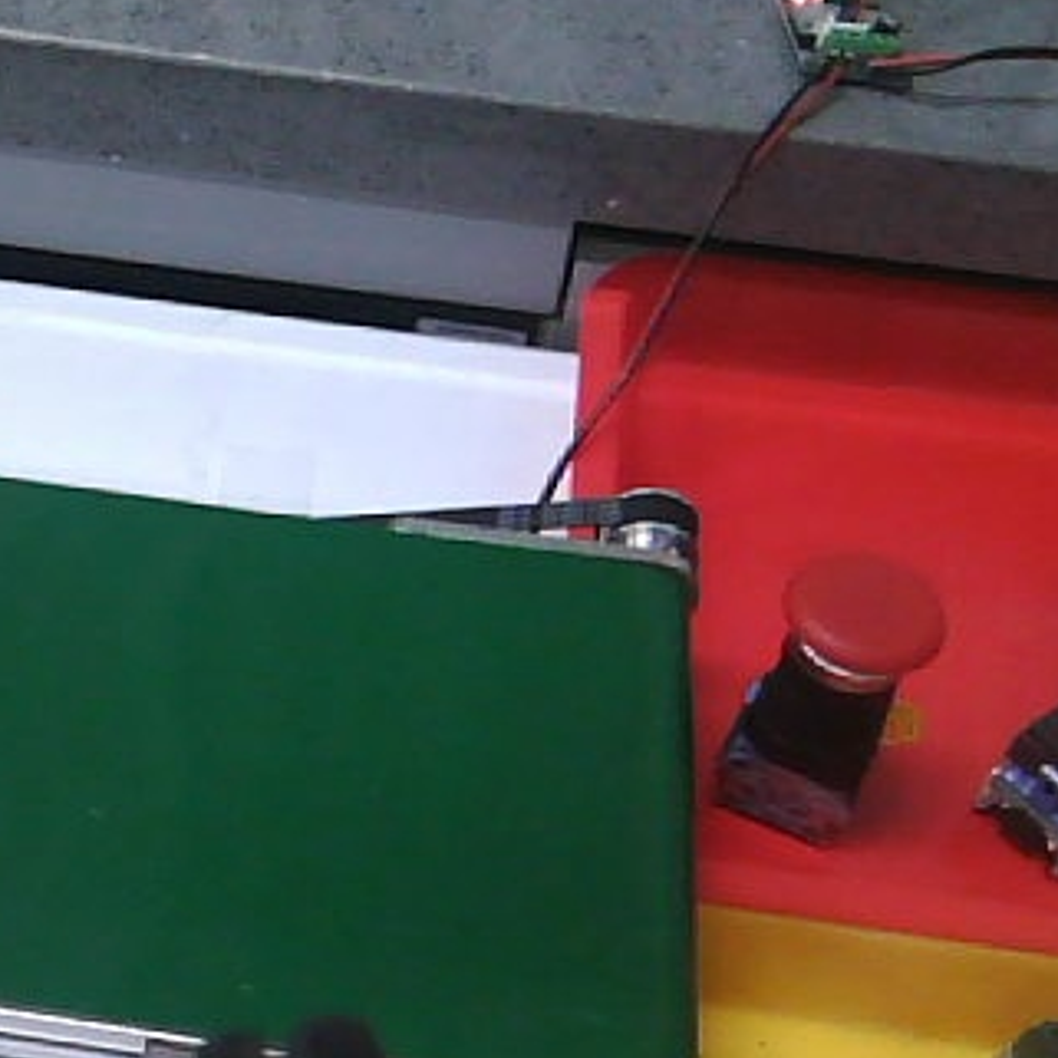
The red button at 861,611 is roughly 3.7 cm across.
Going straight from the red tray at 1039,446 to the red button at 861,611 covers 19.8 cm.
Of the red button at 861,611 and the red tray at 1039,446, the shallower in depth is the red button.
